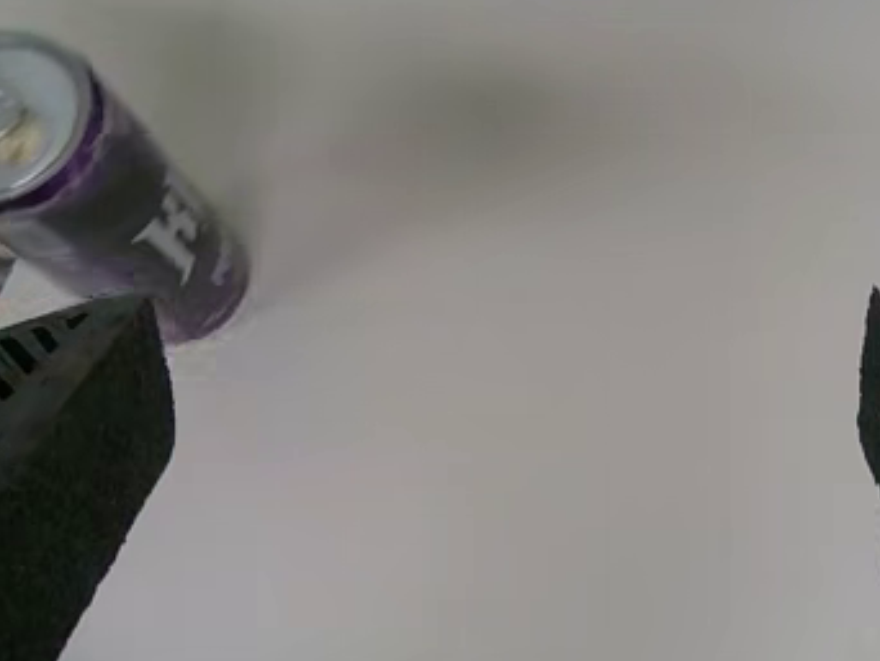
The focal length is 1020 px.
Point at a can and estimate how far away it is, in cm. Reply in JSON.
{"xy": [11, 135], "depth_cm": 28.1}
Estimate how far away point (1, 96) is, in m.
0.284
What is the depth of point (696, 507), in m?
0.401
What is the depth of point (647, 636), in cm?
38.4
